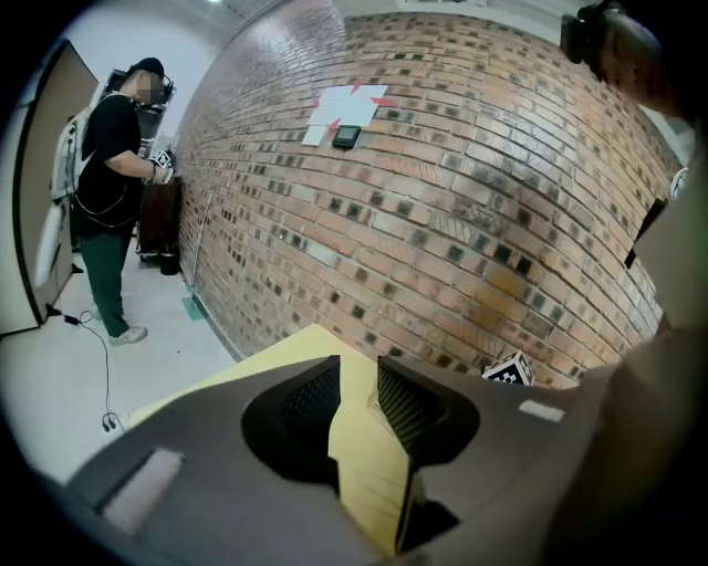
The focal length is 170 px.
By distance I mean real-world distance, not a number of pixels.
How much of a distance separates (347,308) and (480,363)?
472mm

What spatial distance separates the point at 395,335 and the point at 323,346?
0.242 m

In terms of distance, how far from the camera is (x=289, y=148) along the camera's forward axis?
59.1 cm

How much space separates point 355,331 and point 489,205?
1.876 ft

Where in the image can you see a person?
[112,222]

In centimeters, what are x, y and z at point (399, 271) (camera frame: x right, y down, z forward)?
(13.3, -2.5, 48.6)

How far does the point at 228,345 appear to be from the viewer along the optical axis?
1000 millimetres

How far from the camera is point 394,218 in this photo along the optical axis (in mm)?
471

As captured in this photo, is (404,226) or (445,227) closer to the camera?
(445,227)

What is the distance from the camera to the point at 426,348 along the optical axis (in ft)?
1.577

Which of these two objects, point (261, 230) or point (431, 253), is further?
point (261, 230)

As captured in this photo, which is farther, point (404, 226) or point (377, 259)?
point (377, 259)

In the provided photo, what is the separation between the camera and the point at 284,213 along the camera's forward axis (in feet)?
2.088

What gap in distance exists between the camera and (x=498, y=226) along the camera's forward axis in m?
0.357

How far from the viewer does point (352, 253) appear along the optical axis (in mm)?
541

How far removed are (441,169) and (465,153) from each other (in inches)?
3.59

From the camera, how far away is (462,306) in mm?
424

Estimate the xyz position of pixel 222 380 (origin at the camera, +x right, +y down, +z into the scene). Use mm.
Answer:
(-291, 223, 276)
